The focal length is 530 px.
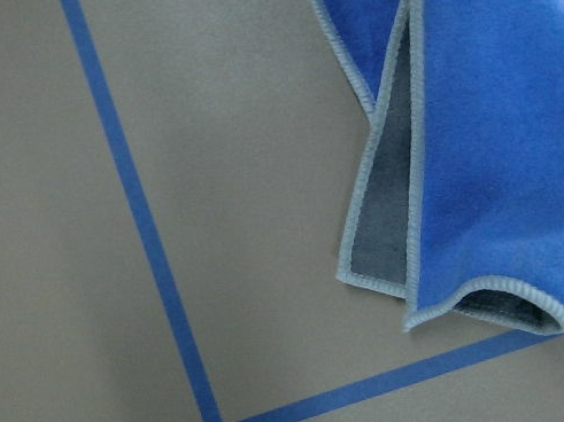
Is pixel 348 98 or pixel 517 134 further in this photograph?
pixel 348 98

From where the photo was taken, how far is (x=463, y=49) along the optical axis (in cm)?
24.6

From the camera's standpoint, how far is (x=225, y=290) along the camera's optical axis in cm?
28.4

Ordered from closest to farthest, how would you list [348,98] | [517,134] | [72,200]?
[517,134] < [348,98] < [72,200]

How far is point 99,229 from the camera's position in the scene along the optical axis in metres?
0.294

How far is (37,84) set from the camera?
0.980 ft

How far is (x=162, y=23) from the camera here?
0.288 metres

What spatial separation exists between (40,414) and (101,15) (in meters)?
0.223

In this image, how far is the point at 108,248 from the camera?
11.54 inches

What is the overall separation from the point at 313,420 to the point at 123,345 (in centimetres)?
10.9

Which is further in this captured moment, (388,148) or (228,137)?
(228,137)

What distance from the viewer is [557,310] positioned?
0.203 m

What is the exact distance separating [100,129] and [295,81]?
0.361ft

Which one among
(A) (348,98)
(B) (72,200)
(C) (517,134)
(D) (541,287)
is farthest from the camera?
(B) (72,200)

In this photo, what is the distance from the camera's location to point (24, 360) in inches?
11.83

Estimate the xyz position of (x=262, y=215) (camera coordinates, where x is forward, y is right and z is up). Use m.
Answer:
(0.281, -0.010, -0.002)

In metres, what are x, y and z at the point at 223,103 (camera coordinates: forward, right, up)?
(0.284, -0.031, 0.057)

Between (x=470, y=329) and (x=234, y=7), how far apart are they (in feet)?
0.681

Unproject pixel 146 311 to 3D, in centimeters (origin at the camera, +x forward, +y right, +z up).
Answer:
(29.0, -7.3, -5.4)

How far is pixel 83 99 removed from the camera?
0.295m

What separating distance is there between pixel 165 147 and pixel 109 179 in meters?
0.036

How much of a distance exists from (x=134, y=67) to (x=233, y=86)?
56 mm

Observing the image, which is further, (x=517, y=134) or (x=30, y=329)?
(x=30, y=329)
